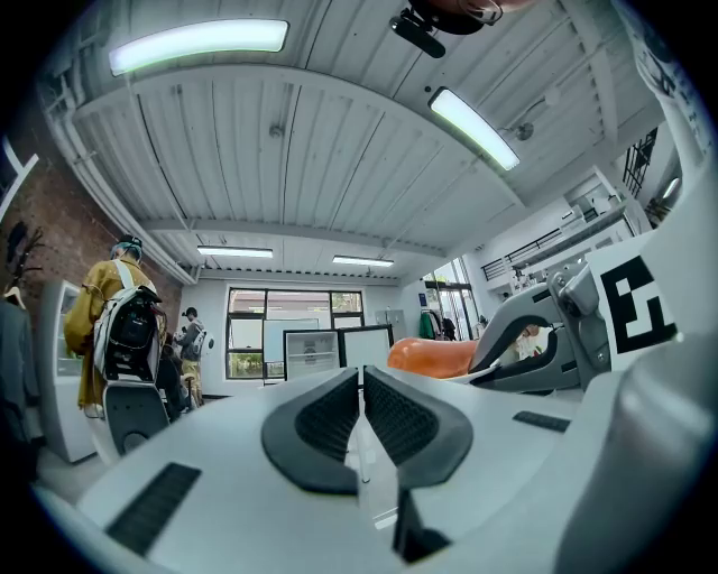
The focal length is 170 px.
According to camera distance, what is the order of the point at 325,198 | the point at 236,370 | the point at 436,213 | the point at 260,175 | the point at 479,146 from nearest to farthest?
the point at 479,146, the point at 260,175, the point at 325,198, the point at 436,213, the point at 236,370

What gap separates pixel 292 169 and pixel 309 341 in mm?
1748

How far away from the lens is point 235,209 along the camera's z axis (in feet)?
6.057

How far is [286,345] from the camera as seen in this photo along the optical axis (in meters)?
1.081

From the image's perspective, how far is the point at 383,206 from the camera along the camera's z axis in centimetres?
224.4

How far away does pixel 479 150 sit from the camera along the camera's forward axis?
120.9 cm

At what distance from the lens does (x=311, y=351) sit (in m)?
1.311

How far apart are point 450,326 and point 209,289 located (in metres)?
6.482

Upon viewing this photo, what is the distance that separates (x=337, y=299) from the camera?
179.46 inches

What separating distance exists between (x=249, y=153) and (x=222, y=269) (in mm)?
3090

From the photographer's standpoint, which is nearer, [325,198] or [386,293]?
[325,198]

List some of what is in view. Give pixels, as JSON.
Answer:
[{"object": "small glass-fronted fridge", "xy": [309, 353]}]

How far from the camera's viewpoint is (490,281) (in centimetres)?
721.1

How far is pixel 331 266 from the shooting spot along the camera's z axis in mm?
3879

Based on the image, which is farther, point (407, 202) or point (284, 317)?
point (284, 317)

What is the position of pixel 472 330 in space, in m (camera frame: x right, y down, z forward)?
(4.852, 1.873, 6.405)

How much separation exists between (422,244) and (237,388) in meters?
5.076

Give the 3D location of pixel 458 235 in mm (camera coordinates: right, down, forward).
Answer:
(1973, -1028, 3060)
